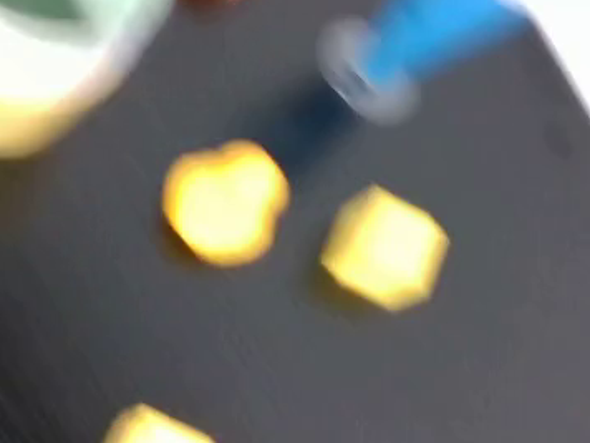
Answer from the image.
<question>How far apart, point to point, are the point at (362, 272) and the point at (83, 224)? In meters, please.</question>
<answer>Roughly 0.141 m in a straight line.</answer>
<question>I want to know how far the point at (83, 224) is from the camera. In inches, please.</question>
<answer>It's 18.2 in away.</answer>
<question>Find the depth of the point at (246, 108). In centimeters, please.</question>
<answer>About 52.8 cm.</answer>
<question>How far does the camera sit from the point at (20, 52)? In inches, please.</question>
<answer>That's 14.3 in.</answer>
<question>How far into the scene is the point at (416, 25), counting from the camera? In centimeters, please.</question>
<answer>Its depth is about 52.4 cm.</answer>
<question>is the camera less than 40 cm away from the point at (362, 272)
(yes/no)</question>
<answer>No</answer>
